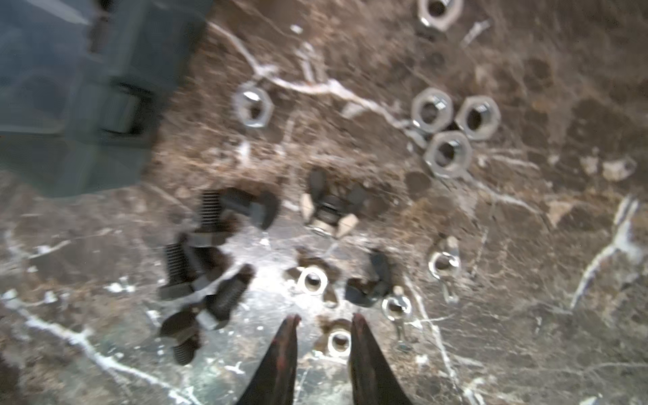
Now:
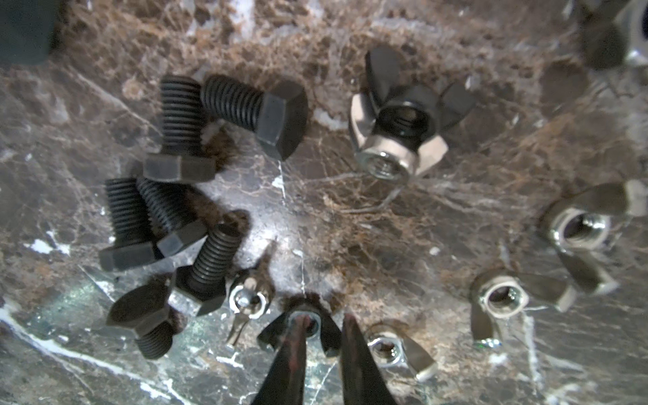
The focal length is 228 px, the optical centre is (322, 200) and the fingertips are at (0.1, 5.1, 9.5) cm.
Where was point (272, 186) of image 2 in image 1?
[261, 244]
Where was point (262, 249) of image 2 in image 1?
[256, 285]
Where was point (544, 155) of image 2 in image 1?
[417, 220]
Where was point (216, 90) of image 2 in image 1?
[228, 196]
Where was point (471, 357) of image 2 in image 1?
[403, 359]
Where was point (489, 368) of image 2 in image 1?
[417, 367]
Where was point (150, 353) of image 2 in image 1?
[182, 359]
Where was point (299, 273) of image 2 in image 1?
[280, 300]
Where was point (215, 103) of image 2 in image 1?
[227, 202]
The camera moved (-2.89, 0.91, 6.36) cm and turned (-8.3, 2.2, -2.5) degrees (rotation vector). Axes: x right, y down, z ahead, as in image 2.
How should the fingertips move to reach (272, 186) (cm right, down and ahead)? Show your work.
In image 1: (261, 244)
Lens distortion: small, but non-square pixels can throw off triangulation
Estimated depth: about 9.7 cm
Right of the camera = (x - centre x) * depth / focal length = (272 - 322) * 9.7 / 228 = -2.1 cm
Down from the camera = (y - centre y) * depth / focal length = (186 - 200) * 9.7 / 228 = -0.6 cm
From the fingertips = (right, down, depth) - fingertips = (-2.1, -0.6, 9.7) - (0.1, 5.1, 9.5) = (-2.2, -5.7, 0.2) cm
Is that point where the fingertips would close? no
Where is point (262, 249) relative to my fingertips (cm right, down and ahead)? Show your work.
In image 1: (256, 285)
Lens distortion: small
Without the rotation = (256, 285) rotated by (8.3, -2.2, 2.5) degrees = (246, 247)
Disparity in x = 246 - 262 = -16 px
Pixels from centre = 246 - 322 = -76 px
Depth = (focal length * move right - pixels from centre * move ahead) / disparity = (228 * (-2.89) - (-76) * 6.36) / (-16) = (-658.92 - (-483.36)) / (-16) = -175.56 / (-16) = 11.0 cm
Right of the camera: about -2.9 cm
Down from the camera: about 2.2 cm
From the fingertips = (right, down, depth) - fingertips = (-2.9, 2.2, 11.0) - (0.1, 5.1, 9.5) = (-3.0, -2.9, 1.5) cm
Is that point where the fingertips would close? no
